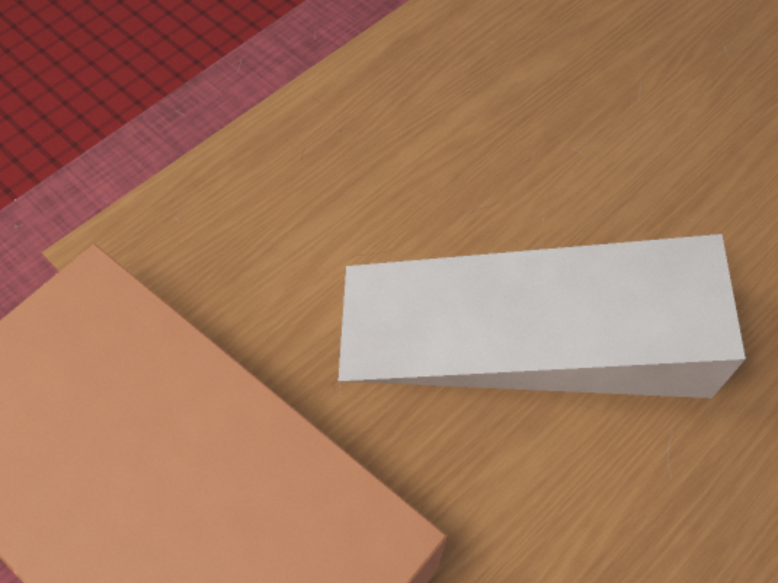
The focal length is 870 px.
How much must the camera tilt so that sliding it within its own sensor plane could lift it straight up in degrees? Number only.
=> 60
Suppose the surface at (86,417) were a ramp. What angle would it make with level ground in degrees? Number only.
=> 0
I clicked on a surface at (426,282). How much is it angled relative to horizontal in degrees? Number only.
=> 13
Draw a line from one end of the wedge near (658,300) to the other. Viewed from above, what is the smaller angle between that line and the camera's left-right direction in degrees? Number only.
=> 2
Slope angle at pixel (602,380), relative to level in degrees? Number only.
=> 90
